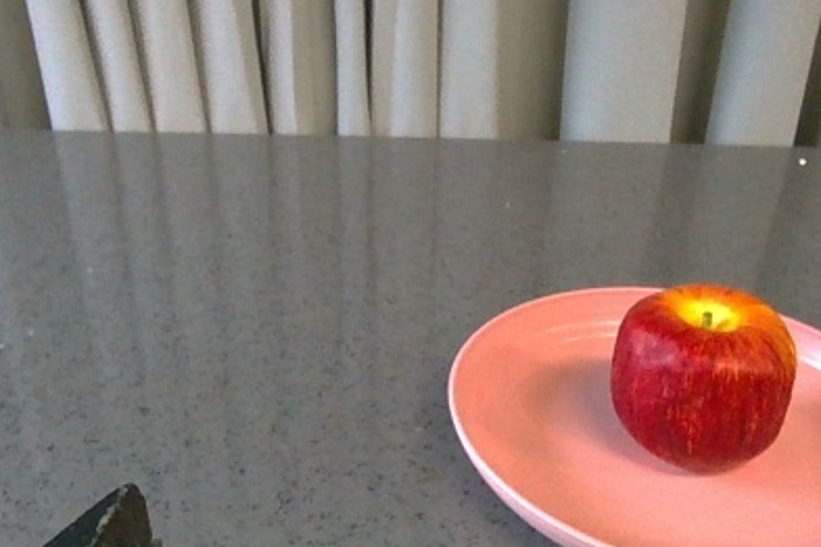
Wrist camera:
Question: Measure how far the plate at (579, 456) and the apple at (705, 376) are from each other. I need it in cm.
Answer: 6.9

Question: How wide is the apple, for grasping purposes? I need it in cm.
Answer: 6.6

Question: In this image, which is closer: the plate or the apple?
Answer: apple

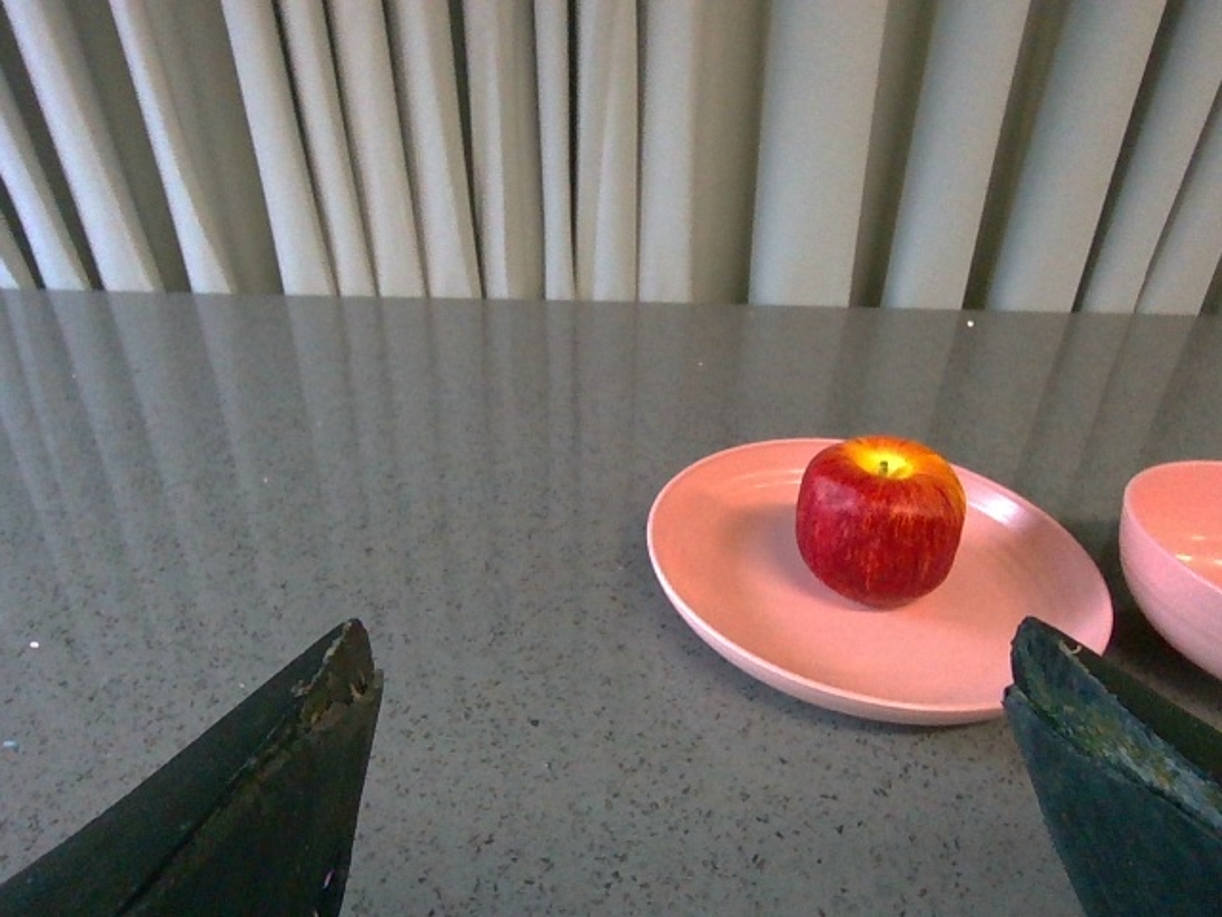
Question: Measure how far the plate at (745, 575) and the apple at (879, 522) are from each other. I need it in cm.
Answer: 7.7

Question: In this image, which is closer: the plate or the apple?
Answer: apple

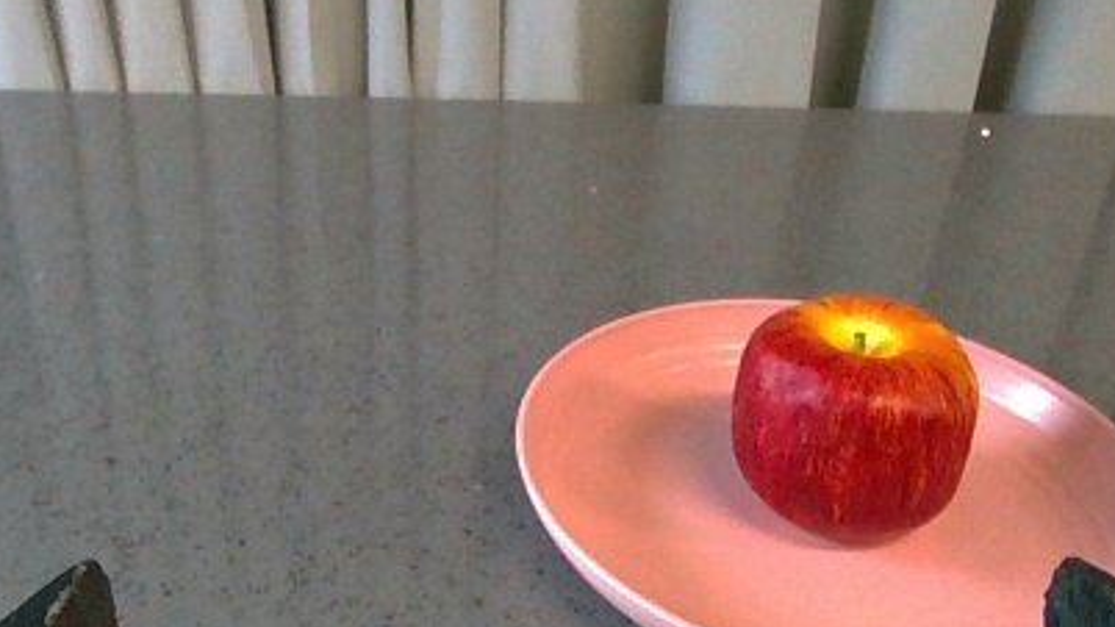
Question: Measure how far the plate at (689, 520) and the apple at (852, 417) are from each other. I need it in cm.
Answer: 6.9

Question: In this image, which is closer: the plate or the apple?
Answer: apple

